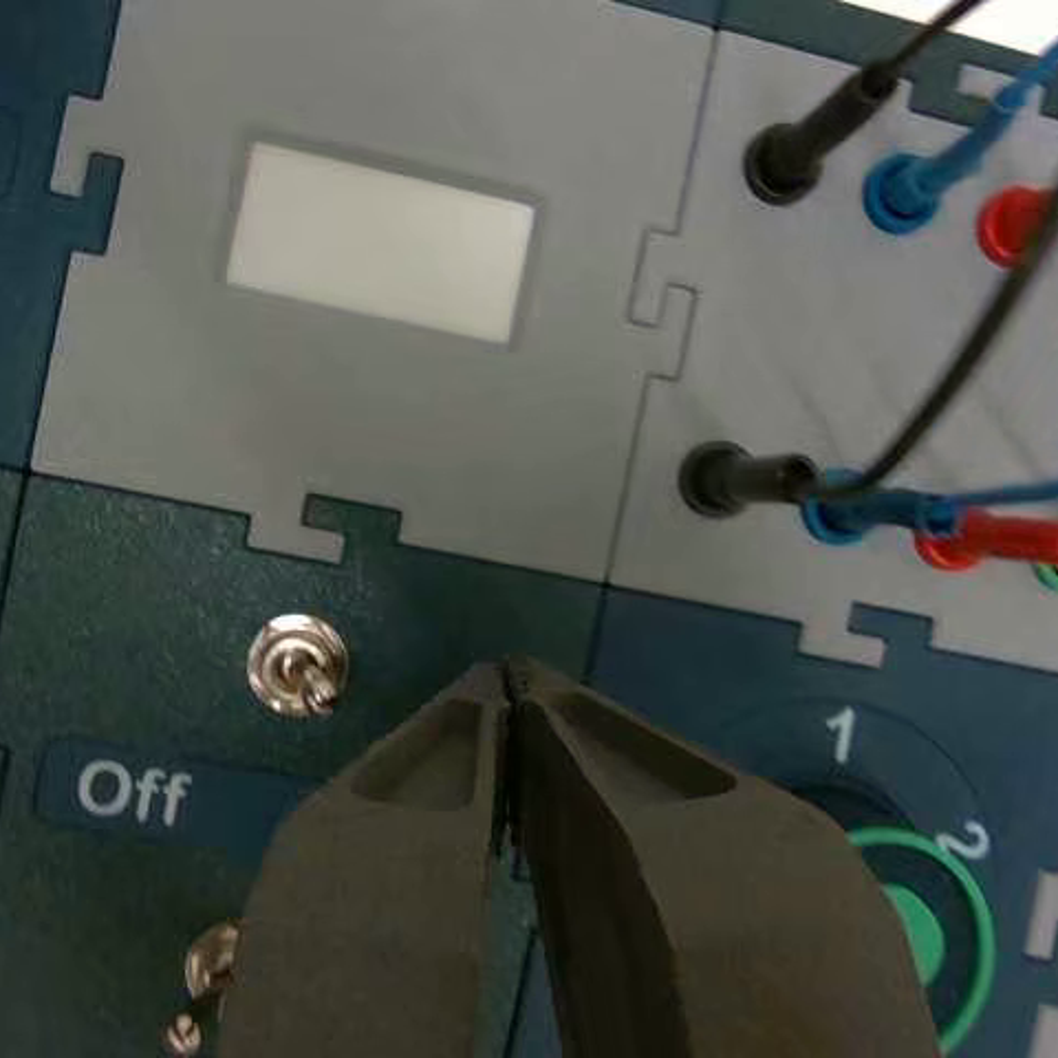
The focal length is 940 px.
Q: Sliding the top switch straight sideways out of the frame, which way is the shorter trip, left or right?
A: left
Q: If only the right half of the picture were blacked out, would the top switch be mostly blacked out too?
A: no
